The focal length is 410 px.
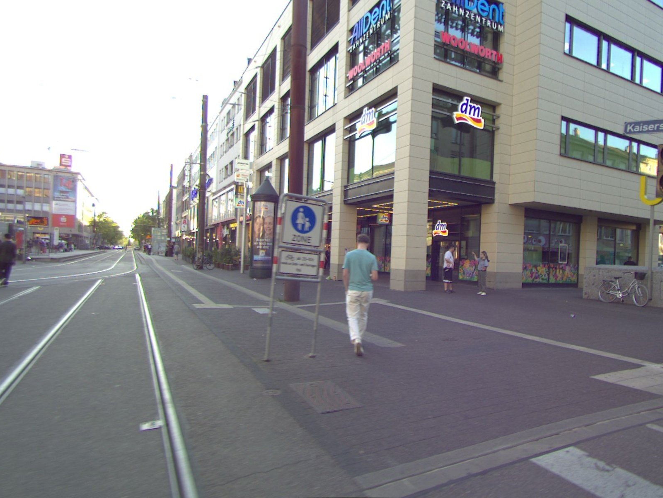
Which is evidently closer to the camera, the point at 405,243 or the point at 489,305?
the point at 489,305

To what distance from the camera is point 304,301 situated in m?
12.7

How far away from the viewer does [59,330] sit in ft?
23.8

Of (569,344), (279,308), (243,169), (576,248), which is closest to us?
(569,344)

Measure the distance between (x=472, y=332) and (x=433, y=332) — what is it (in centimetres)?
82

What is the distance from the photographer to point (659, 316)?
38.6 feet

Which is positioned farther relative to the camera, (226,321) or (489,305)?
(489,305)

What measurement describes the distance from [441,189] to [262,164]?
818 inches

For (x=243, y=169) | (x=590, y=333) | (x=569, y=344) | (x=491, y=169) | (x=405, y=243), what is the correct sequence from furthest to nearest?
(x=243, y=169) > (x=491, y=169) > (x=405, y=243) > (x=590, y=333) > (x=569, y=344)

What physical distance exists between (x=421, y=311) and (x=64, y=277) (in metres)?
15.1

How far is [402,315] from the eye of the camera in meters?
10.1

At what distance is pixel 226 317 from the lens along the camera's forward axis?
29.7 ft

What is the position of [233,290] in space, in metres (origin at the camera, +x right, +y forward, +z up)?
(-3.57, 15.18, -1.47)

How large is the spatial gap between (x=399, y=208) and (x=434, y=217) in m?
6.19

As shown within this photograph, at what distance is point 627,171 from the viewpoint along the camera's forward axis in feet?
66.2

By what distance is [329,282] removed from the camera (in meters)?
18.9

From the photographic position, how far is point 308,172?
26.3 m

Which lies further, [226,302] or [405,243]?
[405,243]

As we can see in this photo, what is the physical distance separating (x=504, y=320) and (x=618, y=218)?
17586 millimetres

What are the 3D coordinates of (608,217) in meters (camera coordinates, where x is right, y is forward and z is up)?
(15.16, 21.60, 1.66)

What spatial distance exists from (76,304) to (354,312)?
790 centimetres

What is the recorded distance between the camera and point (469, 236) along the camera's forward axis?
2509 cm

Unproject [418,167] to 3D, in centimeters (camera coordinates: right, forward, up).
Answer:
(345, 1602, 309)
